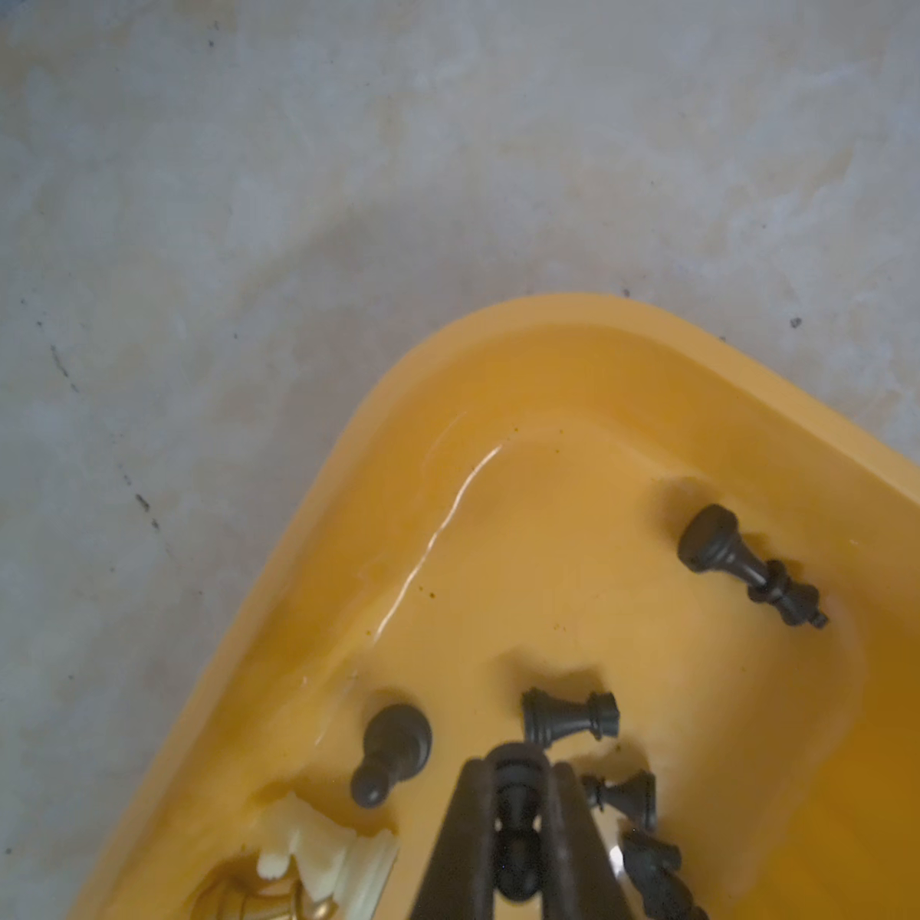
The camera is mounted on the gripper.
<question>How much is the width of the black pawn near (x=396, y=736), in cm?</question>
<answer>1.9 centimeters</answer>
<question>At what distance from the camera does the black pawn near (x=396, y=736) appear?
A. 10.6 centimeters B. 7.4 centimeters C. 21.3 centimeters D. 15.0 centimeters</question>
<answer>D</answer>
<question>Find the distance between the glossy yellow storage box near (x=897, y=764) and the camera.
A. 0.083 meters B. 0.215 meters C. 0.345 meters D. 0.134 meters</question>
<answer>D</answer>
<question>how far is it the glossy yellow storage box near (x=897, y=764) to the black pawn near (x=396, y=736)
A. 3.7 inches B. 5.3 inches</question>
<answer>B</answer>
